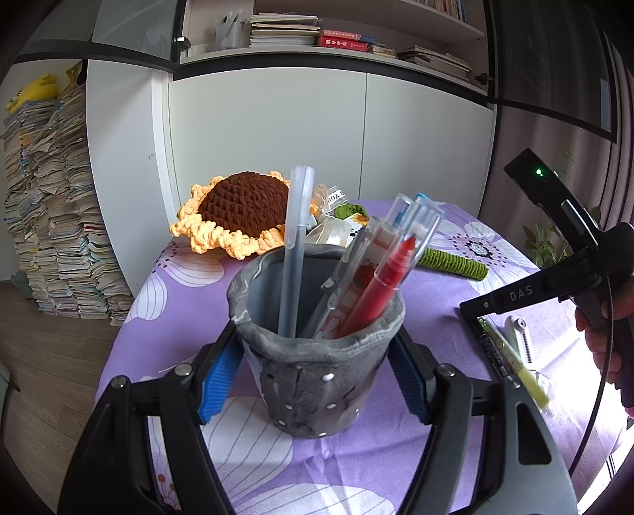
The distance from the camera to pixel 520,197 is 63.1 cm.
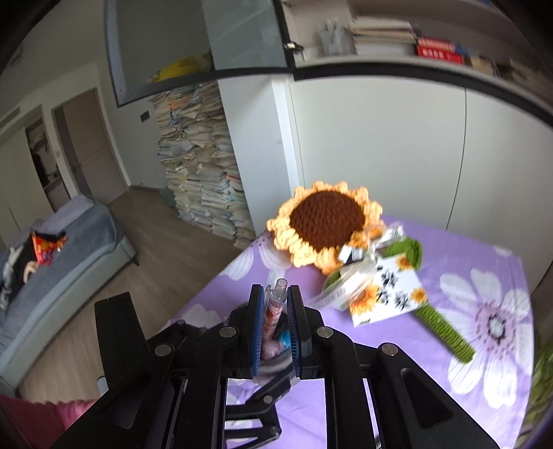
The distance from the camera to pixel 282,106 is 57.2 cm.
